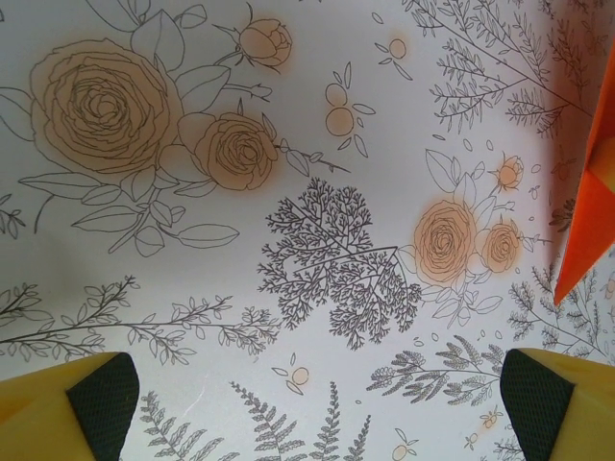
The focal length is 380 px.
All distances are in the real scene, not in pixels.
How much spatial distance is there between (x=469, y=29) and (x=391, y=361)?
15.8 centimetres

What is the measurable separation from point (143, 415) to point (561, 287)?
0.717 ft

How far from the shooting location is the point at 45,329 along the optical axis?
0.109 metres

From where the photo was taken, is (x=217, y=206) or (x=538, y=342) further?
(x=538, y=342)

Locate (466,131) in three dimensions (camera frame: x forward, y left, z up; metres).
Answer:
(0.177, -0.074, 0.048)

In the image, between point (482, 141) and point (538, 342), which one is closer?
point (482, 141)

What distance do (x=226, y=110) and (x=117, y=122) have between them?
0.034 m

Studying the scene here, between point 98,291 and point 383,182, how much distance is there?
113 mm

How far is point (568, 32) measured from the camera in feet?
0.671

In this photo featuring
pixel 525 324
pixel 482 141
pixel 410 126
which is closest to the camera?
pixel 410 126

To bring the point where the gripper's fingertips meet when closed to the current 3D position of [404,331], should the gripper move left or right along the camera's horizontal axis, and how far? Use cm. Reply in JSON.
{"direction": "right", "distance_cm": 4.1}

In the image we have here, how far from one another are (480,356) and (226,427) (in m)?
0.136

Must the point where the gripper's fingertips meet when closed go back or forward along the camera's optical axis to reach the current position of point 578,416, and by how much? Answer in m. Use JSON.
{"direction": "back", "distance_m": 0.027}

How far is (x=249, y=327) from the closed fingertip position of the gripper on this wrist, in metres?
0.051

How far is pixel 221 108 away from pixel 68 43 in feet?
0.149

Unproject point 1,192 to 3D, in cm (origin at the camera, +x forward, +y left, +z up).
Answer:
(10.2, 8.5, 1.1)

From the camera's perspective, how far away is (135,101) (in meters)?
0.114

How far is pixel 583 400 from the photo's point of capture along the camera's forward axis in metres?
0.065

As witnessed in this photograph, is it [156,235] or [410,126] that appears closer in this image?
[156,235]

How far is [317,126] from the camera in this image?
5.61 inches

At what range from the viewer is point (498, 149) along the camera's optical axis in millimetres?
188

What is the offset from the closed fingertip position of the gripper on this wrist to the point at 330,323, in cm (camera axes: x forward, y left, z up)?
(6.0, -0.6, -0.3)

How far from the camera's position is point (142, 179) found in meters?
0.117

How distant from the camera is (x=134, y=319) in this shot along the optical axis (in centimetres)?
12.0

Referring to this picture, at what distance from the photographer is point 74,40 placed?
106 mm

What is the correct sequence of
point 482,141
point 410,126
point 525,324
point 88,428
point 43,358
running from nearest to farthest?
1. point 88,428
2. point 43,358
3. point 410,126
4. point 482,141
5. point 525,324

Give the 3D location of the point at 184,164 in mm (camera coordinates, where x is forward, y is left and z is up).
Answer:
(122, 41, 22)
